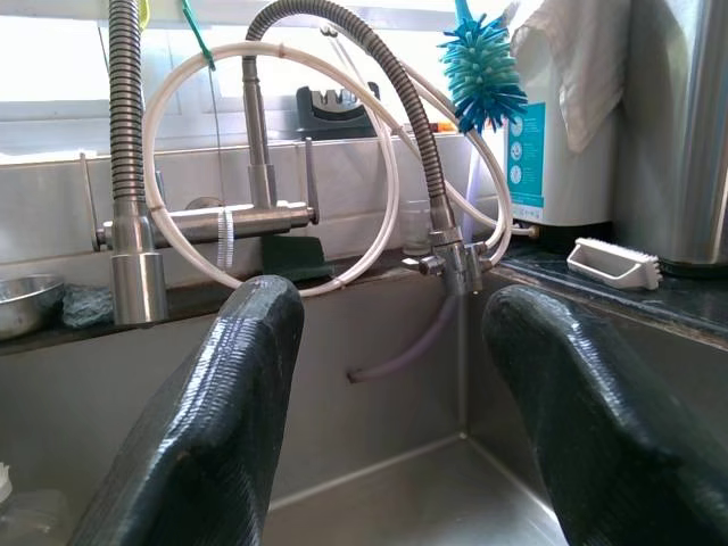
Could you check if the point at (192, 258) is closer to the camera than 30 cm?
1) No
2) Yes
1

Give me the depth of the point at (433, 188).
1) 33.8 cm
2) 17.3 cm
1

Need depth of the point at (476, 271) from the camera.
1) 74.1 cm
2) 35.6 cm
2

